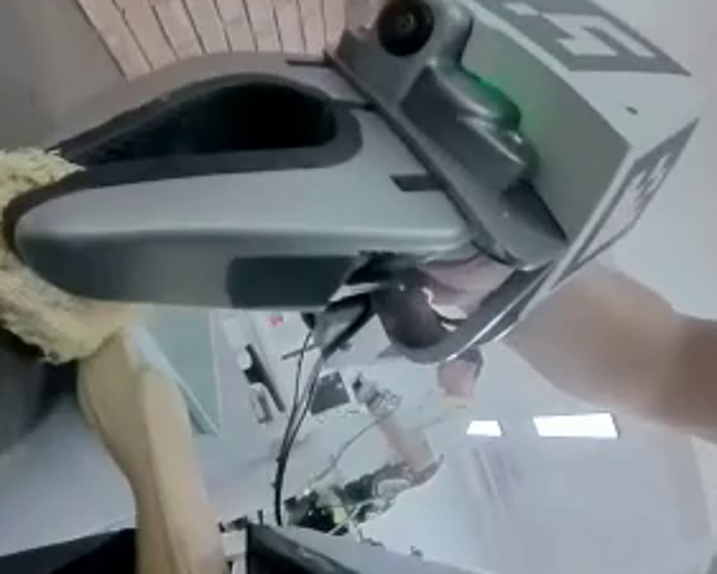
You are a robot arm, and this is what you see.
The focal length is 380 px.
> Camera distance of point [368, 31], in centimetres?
14.4
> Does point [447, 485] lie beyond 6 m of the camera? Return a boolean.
false
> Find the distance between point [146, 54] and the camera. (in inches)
26.4
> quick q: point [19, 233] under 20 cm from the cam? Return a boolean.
true
